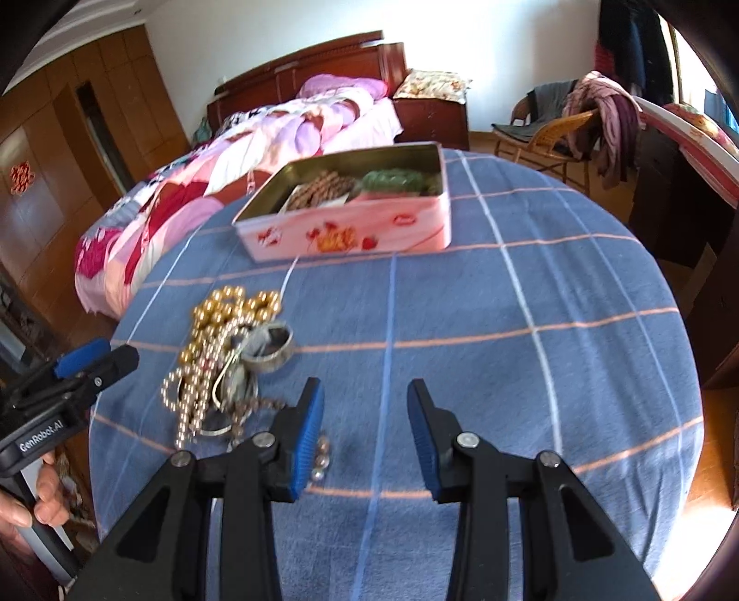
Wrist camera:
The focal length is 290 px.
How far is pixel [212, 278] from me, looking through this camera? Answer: 10.6in
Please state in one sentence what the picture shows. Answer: The picture shows a gripper over a cloth-covered round table that holds a pile of jewelry and an open tin, with a bedroom in the background.
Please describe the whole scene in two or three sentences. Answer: A round table covered with a blue cloth with white and orange lines stands in a bedroom, holding a pile of beaded jewelry and an open pink tin with items inside. Two black gripper fingers with blue pads reach in from the bottom of the view, and a hand is visible beside another black device at the left. Behind the table are a bed with colorful bedding, wooden wardrobe panels, and a chair draped with clothes.
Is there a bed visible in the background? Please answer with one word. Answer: Yes
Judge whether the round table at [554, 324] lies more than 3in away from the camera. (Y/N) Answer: Y
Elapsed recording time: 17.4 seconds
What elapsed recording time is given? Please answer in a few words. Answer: 17.4 seconds
